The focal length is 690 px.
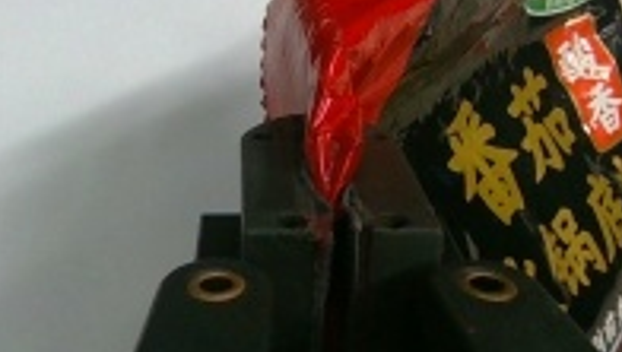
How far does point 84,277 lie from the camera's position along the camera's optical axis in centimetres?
19.5

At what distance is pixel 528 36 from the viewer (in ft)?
0.502

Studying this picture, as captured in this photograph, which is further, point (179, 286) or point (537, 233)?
point (537, 233)

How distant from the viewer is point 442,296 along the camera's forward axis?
0.243ft

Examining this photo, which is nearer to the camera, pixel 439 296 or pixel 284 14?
pixel 439 296

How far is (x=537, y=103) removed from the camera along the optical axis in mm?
153

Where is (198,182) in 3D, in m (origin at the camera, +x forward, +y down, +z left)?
(0.222, 0.002, 0.037)

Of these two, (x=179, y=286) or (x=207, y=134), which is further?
(x=207, y=134)

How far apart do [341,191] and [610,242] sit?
0.092 meters

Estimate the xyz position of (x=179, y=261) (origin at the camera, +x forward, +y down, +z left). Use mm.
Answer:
(206, 26, 40)

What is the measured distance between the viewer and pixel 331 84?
93 mm

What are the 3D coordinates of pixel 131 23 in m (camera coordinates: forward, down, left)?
(0.247, -0.056, 0.066)

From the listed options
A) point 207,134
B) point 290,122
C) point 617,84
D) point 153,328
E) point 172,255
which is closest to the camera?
point 153,328

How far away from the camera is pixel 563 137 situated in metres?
0.156

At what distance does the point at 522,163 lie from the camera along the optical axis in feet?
0.465

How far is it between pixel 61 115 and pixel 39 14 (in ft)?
0.147

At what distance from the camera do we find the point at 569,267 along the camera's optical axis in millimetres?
140

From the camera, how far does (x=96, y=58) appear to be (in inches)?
9.26

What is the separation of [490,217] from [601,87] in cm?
6.3

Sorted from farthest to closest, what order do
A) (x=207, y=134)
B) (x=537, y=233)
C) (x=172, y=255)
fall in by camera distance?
(x=207, y=134), (x=172, y=255), (x=537, y=233)

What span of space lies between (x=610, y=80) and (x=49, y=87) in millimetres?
168

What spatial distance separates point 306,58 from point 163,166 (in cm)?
13.2

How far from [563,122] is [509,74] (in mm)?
20
